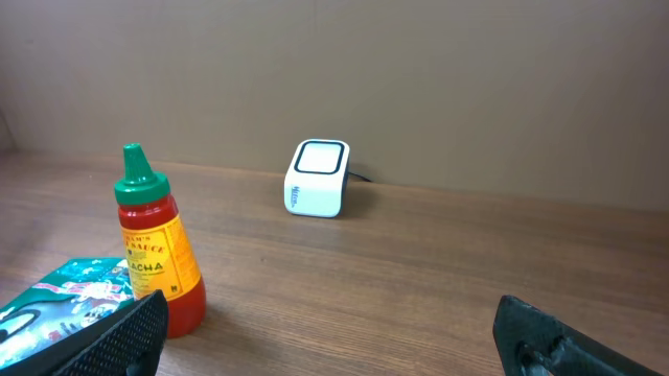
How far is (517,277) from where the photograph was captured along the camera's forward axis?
0.395 m

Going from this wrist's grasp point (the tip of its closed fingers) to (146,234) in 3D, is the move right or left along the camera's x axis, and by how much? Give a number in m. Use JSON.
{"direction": "left", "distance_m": 0.148}

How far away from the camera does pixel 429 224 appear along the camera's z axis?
0.508 m

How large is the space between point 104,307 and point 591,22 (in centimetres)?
68.7

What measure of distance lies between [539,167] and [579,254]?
0.171 meters

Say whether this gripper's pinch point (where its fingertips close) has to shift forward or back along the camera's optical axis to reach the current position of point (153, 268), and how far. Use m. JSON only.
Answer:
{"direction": "forward", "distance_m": 0.187}

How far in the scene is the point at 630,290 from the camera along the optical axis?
37.4cm

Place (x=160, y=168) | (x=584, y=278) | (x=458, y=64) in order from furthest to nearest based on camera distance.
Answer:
(x=160, y=168) → (x=458, y=64) → (x=584, y=278)

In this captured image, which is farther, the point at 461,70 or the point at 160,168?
the point at 160,168

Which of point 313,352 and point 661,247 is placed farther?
point 661,247

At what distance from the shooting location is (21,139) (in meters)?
0.859

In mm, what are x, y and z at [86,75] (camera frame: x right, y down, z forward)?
(-529, -240, 725)

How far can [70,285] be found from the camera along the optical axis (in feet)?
1.181

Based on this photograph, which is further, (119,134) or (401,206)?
(119,134)

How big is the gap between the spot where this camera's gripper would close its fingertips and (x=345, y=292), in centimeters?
29.2

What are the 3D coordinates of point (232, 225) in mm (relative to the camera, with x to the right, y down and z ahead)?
(-148, 58, 508)

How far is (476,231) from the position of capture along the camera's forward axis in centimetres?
48.9

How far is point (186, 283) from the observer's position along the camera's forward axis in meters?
0.302

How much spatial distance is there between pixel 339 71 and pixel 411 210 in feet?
0.865

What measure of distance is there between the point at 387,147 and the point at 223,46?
35.1 cm

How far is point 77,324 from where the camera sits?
312 mm

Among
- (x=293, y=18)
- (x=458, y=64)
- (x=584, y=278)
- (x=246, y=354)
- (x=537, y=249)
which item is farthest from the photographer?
(x=293, y=18)

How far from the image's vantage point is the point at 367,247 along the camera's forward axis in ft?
1.492

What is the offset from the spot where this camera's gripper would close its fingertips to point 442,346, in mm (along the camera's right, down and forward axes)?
(102, 111, 214)

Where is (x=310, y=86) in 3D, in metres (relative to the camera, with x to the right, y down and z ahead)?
(-0.036, -0.179, 0.603)

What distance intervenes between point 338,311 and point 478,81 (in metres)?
0.409

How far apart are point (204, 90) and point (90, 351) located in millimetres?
669
